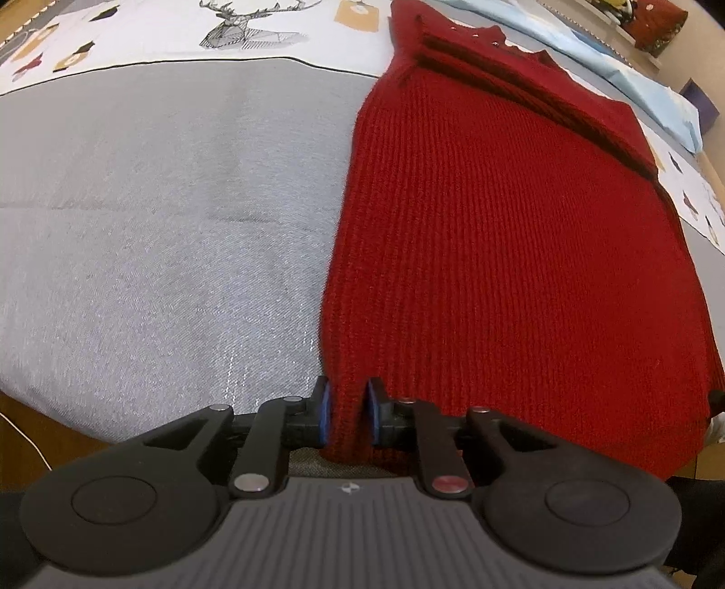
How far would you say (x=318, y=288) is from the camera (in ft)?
0.603

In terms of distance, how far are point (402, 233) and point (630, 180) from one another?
0.357 m

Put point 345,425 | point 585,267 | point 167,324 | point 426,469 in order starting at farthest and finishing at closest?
point 585,267
point 167,324
point 345,425
point 426,469

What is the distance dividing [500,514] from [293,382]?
127 mm

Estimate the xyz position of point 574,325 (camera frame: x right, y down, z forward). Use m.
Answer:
(0.147, 0.014, 0.191)

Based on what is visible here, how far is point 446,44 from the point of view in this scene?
27.7cm

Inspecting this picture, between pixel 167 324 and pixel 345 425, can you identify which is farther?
pixel 167 324

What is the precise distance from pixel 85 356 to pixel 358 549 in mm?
184

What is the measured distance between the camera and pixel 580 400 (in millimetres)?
171

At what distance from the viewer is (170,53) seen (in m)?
0.249

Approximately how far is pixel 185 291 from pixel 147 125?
163 mm

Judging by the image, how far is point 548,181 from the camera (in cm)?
24.9

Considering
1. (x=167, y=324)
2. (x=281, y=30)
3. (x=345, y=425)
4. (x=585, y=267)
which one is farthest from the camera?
(x=281, y=30)

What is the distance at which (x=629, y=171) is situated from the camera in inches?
12.07

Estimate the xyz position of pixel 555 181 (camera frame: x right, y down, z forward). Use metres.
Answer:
(0.181, -0.110, 0.250)

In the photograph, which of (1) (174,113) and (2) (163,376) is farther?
(1) (174,113)

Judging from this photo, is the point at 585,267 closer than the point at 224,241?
No

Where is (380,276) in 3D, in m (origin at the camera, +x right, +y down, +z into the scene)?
(0.014, -0.015, 0.177)

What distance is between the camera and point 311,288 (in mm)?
183

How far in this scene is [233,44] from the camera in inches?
10.51

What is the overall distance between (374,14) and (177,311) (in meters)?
0.470

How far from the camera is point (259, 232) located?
19.2 centimetres

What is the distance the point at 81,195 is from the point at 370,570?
27.2 centimetres
